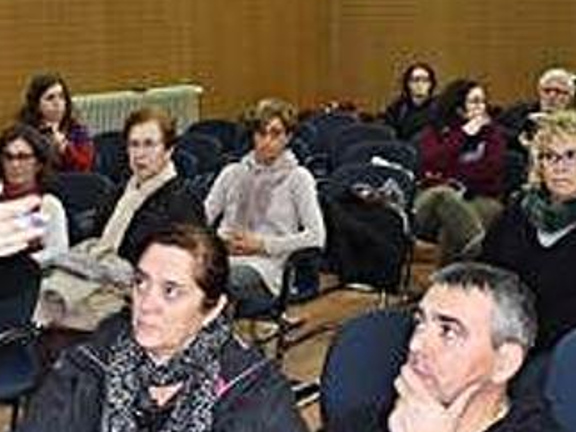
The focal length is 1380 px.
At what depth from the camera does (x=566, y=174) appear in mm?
4510

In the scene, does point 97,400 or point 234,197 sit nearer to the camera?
point 97,400

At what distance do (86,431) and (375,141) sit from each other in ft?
18.6

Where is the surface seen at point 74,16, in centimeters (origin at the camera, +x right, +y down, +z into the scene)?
(-154, -143, 988)

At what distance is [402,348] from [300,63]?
9020 millimetres

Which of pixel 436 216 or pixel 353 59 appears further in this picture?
pixel 353 59

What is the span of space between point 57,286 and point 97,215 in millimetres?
879

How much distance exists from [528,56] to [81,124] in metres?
4.93

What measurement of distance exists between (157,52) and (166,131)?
4.95 meters

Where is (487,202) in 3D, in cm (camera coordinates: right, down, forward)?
(108, -7, 751)

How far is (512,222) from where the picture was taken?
15.1ft

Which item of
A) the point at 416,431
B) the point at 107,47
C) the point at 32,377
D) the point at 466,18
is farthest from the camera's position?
the point at 466,18

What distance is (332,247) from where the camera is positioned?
21.2ft

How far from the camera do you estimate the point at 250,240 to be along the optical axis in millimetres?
5958

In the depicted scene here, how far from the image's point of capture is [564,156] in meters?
4.50

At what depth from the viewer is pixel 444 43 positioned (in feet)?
40.2

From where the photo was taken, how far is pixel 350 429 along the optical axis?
2.68 metres

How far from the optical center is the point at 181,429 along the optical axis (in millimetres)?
2807

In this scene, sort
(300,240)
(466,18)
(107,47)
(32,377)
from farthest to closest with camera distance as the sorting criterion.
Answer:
(466,18), (107,47), (300,240), (32,377)

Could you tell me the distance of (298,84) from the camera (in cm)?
1248

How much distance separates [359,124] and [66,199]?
3253 millimetres

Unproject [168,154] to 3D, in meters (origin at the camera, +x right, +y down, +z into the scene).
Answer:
(-0.51, -0.26, 5.85)

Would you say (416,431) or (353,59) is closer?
(416,431)
